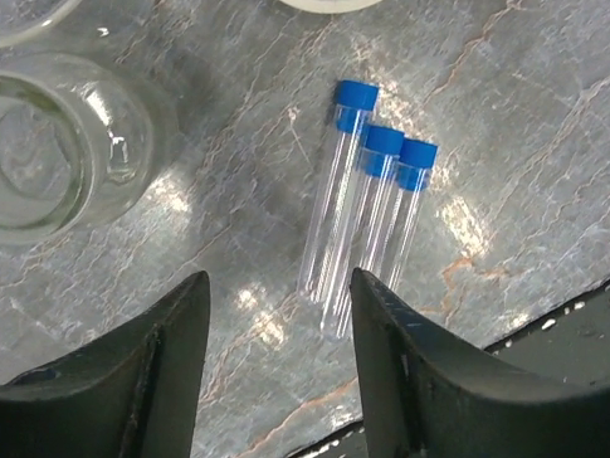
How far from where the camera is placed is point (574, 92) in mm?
182

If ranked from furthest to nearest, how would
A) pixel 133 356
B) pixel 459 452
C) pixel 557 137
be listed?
1. pixel 557 137
2. pixel 133 356
3. pixel 459 452

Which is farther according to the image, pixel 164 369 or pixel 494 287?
pixel 494 287

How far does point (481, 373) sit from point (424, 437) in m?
0.013

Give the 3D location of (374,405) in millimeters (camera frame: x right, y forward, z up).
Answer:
(16, 118, -42)

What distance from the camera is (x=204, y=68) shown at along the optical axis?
0.168 meters

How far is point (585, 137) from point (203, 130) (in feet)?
0.465

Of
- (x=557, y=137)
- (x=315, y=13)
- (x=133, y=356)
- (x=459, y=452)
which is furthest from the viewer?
(x=557, y=137)

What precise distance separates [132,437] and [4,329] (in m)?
0.142

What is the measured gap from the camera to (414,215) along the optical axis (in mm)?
189

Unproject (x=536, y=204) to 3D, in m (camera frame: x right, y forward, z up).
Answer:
(0.089, 0.193, 0.009)

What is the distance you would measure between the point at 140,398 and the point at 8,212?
5.1 centimetres

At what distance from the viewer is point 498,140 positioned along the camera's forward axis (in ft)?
0.604

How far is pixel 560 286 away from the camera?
0.668 ft

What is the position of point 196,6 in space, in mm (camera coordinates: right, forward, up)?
(-36, 162, 74)

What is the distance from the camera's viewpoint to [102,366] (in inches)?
3.12

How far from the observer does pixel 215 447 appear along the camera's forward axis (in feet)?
0.693

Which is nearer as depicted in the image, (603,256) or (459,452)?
(459,452)

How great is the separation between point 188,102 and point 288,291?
0.080 m

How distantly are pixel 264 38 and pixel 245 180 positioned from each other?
5.0 cm

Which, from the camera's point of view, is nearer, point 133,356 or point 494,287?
point 133,356

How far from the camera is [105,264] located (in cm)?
18.4

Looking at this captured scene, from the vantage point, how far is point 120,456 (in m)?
0.072
